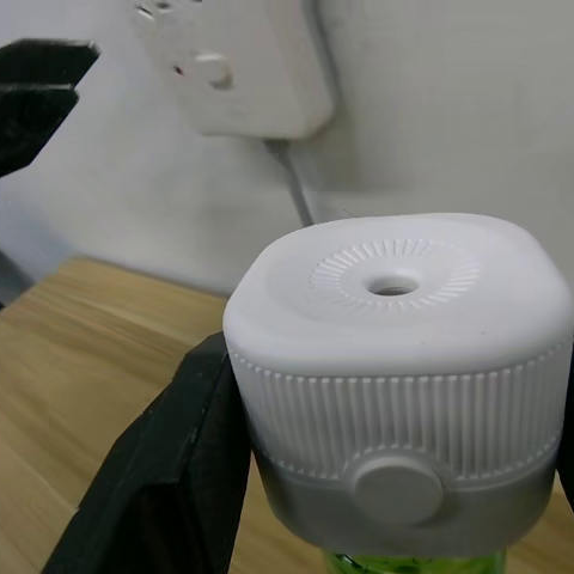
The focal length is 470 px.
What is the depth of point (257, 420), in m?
0.072
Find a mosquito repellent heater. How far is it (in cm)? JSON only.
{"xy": [398, 346], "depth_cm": 6.1}
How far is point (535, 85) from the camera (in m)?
0.166
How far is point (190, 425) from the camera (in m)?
0.065
